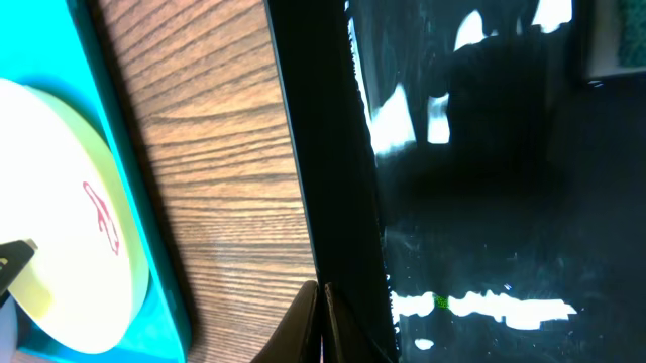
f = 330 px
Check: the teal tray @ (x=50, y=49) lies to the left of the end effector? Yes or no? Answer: yes
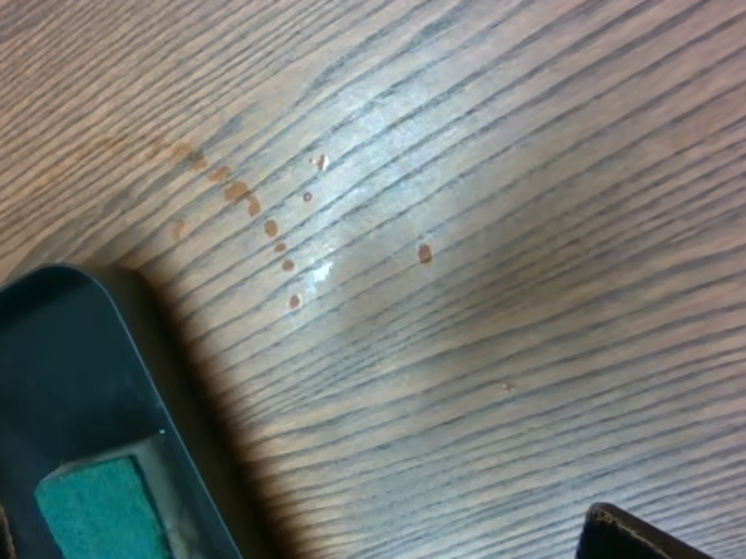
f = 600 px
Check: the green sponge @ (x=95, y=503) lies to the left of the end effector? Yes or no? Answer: yes
